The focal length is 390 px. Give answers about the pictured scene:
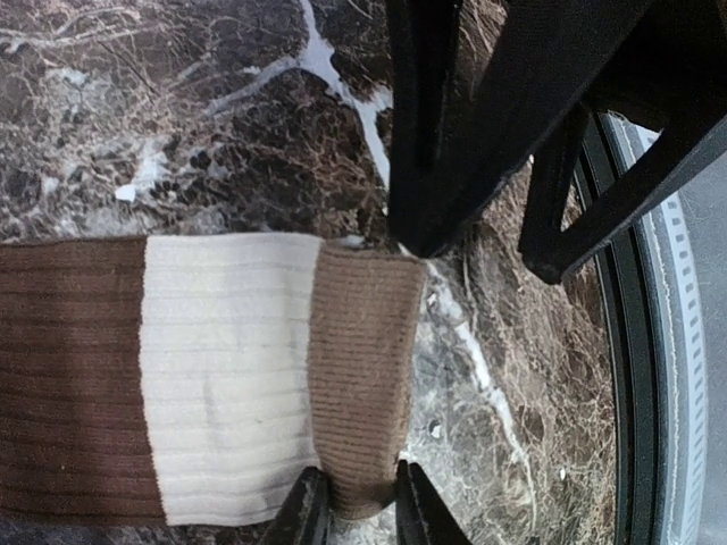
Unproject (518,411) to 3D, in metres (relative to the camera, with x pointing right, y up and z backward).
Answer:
(0.059, -0.049, -0.126)

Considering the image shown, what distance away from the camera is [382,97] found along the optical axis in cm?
12.5

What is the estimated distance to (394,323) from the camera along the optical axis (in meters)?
0.093

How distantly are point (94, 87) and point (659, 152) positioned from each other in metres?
0.156

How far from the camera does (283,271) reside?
103mm

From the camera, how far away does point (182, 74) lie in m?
0.102

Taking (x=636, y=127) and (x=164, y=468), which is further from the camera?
(x=636, y=127)

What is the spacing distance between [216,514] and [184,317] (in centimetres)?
5.5

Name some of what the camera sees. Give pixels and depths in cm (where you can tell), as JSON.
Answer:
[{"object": "cream sock", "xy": [228, 363], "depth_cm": 9.3}, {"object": "brown band", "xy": [67, 375]}]

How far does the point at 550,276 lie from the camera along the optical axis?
102 millimetres

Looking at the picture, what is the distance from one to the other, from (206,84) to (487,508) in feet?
0.556

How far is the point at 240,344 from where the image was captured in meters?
0.095

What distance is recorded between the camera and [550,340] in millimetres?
136

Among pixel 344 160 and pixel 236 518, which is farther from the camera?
pixel 344 160

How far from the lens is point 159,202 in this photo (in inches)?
3.75

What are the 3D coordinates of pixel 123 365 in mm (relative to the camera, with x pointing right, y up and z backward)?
(-58, -23, -85)

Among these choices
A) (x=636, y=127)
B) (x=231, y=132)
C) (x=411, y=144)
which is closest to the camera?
(x=411, y=144)

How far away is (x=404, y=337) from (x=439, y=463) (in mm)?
52
